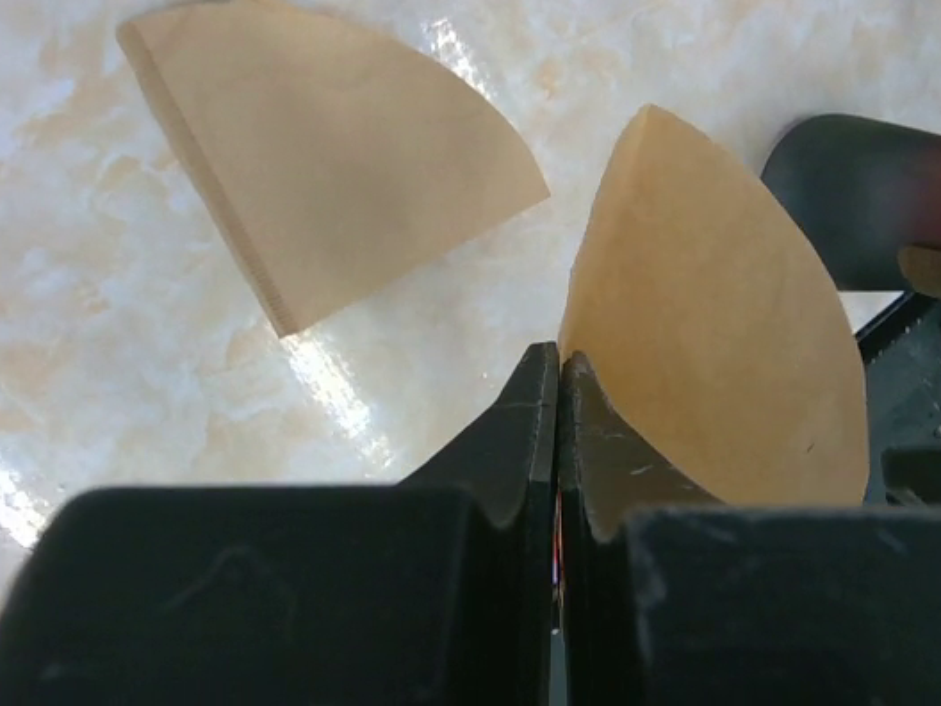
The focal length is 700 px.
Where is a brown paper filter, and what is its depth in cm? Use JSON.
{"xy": [343, 161], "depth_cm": 24.2}
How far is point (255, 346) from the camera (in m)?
0.25
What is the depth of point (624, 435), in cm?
9.6
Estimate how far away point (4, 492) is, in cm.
22.6
